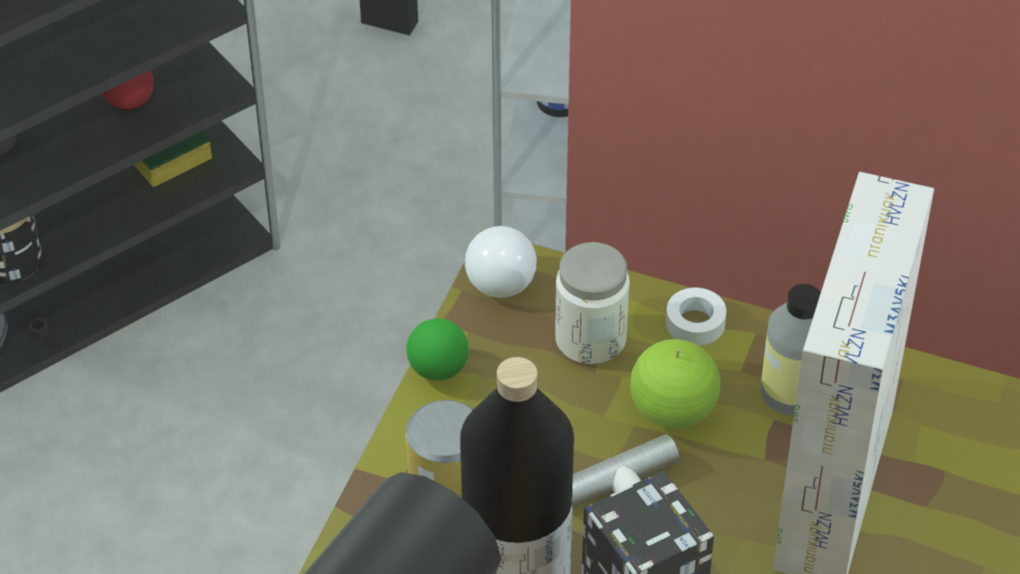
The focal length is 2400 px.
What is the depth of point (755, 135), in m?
2.486
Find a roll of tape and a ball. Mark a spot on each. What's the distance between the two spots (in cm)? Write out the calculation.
Roll of tape: pixel (699, 304), depth ≈ 223.5 cm
Ball: pixel (500, 261), depth ≈ 220.5 cm
Difference in the image plane ≈ 18.9 cm
Depth difference = 223.5 - 220.5 = 3.0 cm
Total distance = √(difference in the image plane² + depth difference²) = √(18.9² + 3.0²) = 19.1 cm
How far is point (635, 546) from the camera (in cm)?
179.6
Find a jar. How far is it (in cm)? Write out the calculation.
Location: (591, 303)
Opposite edges: (591, 363), (593, 243)
Apparent span = √((593 - 591)² + (363 - 243)²) = 120 px
Actual span ≈ 11.3 cm
Distance = focal length · actual span / apparent span = 2400 · 11.3 / 120 = 226.0 cm
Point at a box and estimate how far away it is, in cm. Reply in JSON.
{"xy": [851, 375], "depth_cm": 183.3}
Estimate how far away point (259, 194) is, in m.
3.609
